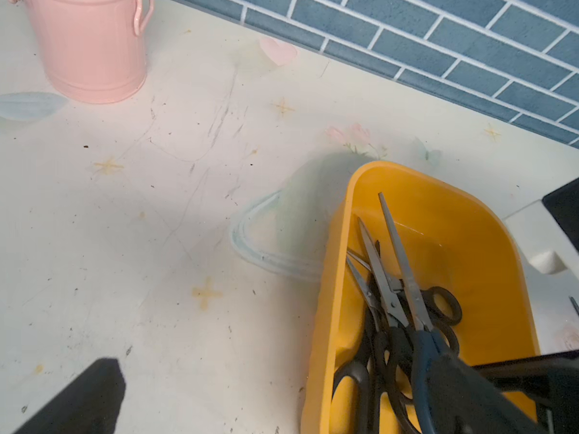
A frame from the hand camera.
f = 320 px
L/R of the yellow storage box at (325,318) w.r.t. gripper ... right
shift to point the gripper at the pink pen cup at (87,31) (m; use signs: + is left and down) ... (0.152, -0.065)
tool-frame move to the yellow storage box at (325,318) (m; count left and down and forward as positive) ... (-0.035, 0.100, 0.098)
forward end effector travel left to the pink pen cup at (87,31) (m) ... 0.220
